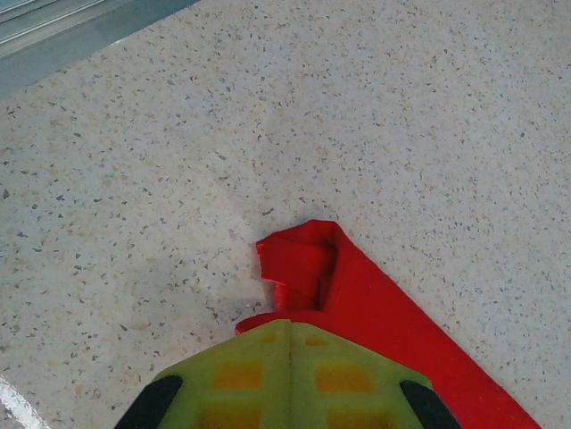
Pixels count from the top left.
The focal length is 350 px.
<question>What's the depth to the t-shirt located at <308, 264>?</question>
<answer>about 8.2 in</answer>
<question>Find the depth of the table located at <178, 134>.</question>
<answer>about 7.8 in</answer>
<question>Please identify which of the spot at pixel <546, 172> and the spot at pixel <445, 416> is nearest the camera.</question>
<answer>the spot at pixel <445, 416></answer>
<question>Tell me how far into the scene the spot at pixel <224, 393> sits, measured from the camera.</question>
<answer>about 2.4 in</answer>
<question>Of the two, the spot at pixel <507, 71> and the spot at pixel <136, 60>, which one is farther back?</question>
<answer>the spot at pixel <507, 71></answer>
